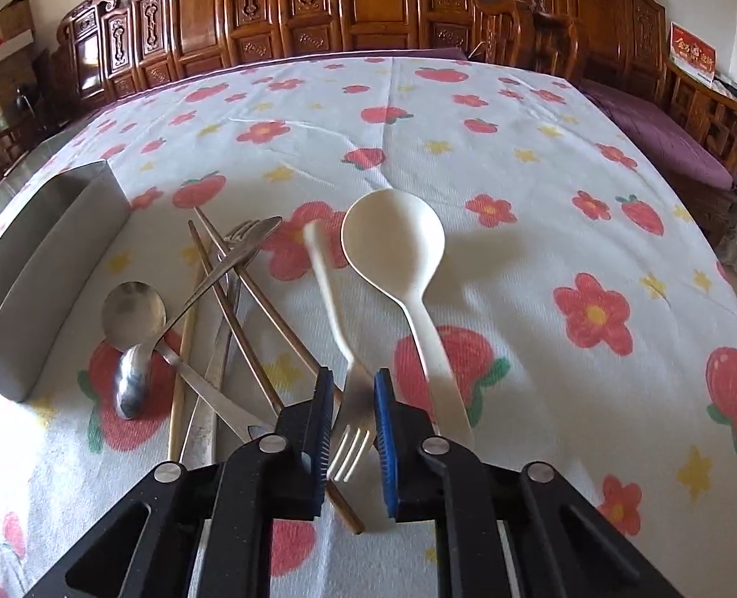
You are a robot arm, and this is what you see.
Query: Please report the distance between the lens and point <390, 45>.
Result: Maybe 93.5 centimetres.
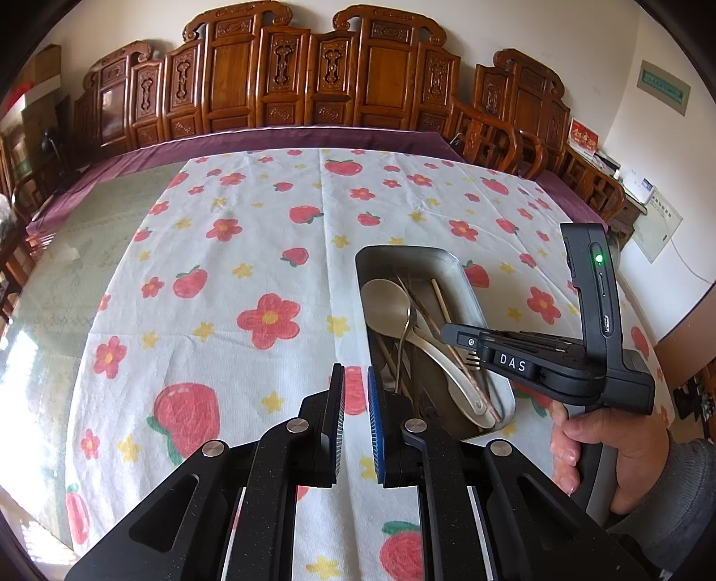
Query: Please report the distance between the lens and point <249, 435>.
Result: Maybe 21.1 centimetres.
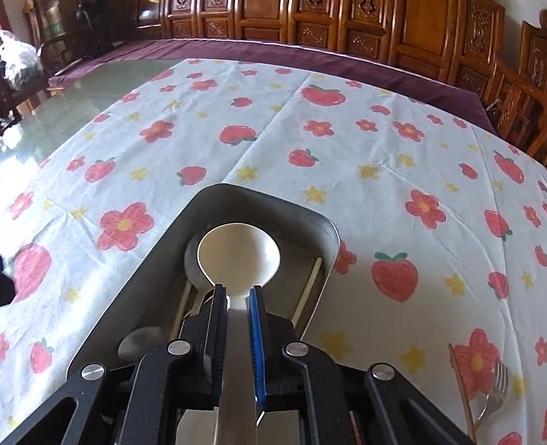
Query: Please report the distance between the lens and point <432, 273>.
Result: Maybe 24.3 centimetres.
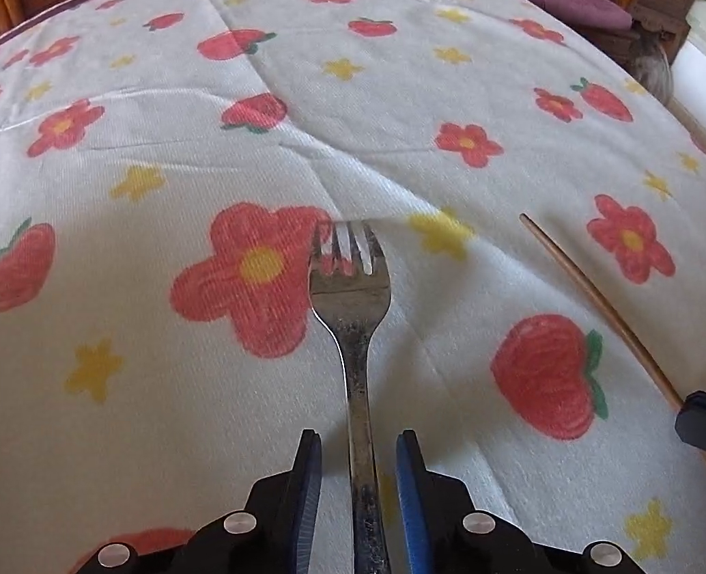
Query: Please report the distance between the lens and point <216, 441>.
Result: Maybe 12.4 centimetres.
